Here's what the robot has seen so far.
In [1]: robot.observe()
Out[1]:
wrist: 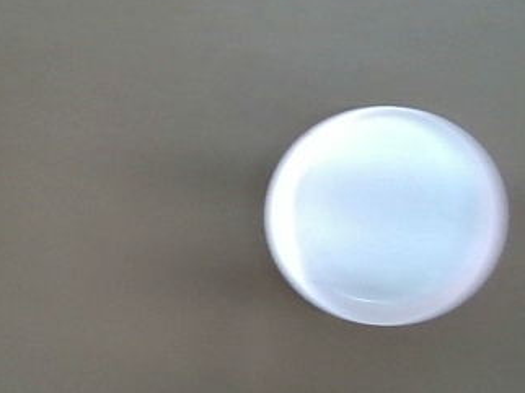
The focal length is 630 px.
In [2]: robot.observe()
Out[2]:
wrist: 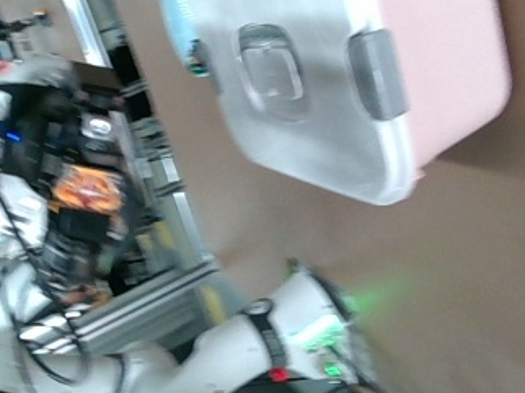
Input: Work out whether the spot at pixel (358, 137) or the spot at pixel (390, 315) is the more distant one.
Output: the spot at pixel (390, 315)
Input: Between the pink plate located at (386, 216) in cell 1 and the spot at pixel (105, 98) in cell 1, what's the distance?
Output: approx. 10.4 in
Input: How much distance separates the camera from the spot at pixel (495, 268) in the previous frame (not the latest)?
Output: approx. 21.3 in
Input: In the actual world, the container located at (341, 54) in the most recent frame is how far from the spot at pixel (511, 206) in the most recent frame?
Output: approx. 10.1 in
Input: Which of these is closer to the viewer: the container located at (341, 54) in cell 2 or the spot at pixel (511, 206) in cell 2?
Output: the container located at (341, 54) in cell 2
